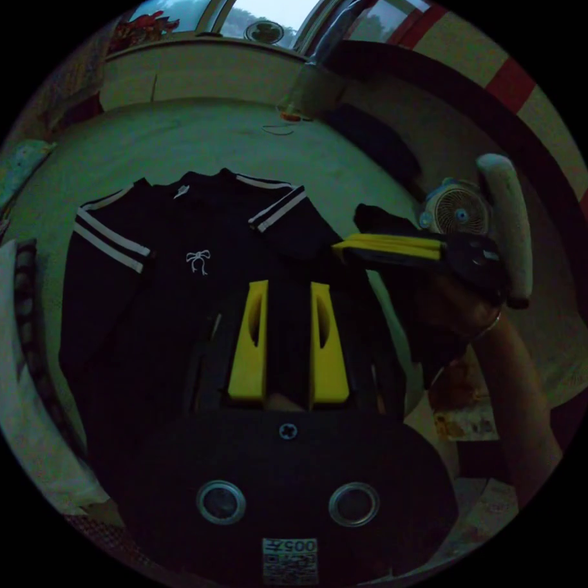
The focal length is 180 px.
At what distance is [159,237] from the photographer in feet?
0.855

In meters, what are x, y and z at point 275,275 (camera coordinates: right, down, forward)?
(-0.033, -0.033, 0.318)

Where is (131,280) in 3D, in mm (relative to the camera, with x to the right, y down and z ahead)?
(-252, -22, 213)

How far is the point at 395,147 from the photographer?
2.893 ft

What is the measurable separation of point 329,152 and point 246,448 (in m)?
1.065

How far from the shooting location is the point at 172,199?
11.34 inches

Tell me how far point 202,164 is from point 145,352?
1.658 feet

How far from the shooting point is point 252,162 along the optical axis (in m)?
0.485

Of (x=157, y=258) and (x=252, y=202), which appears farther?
(x=252, y=202)

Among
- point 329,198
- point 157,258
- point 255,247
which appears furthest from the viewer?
point 329,198

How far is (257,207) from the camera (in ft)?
1.197

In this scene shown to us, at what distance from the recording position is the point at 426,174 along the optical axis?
35.09 inches

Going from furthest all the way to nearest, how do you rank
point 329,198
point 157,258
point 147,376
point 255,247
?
point 329,198
point 255,247
point 157,258
point 147,376

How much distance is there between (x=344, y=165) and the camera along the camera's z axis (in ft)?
2.394

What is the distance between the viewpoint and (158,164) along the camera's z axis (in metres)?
0.352

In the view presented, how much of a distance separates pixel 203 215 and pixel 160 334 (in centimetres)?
23.0

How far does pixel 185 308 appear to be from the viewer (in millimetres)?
242

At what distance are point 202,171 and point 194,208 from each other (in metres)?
0.199

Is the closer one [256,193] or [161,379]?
[161,379]

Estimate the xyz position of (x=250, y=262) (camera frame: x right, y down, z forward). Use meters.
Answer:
(-0.076, -0.056, 0.313)

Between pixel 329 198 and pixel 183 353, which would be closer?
pixel 183 353

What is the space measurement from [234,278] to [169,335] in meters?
0.135

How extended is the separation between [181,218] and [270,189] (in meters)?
0.207
